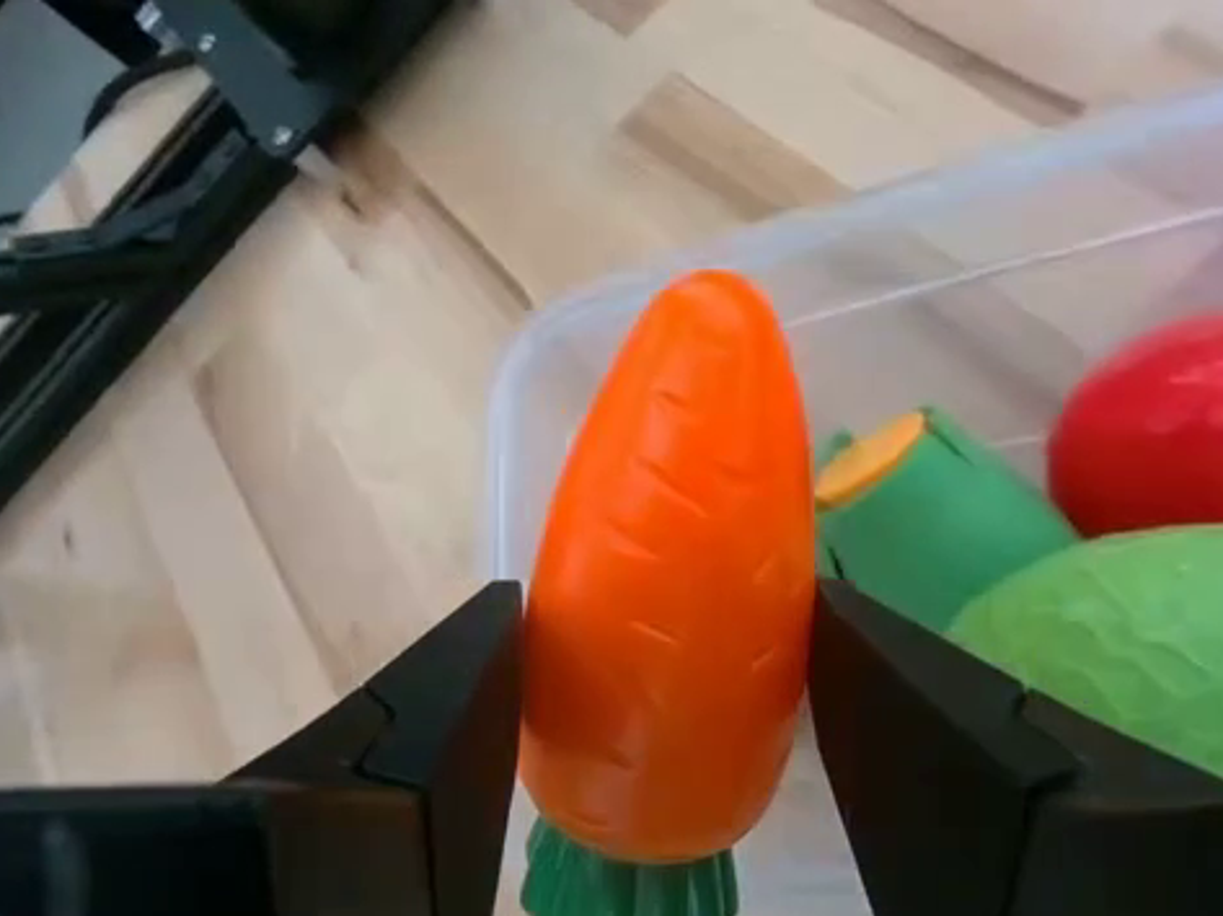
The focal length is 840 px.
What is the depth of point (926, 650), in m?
0.083
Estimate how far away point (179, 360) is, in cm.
38.2
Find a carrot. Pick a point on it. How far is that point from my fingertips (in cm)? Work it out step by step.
Where the fingertips would meet: at (680, 612), depth ≈ 10.9 cm
Carrot: at (665, 575), depth ≈ 9.2 cm
Ahead = object depth - fingertip depth = 9.2 - 10.9 = -1.7 cm
Right of the fingertips ≈ -0.3 cm
Down from the fingertips ≈ -0.7 cm
Distance = √(ahead² + right² + down²) = √((-1.7)² + (-0.3)² + (-0.7)²) = 1.9 cm
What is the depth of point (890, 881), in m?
0.084
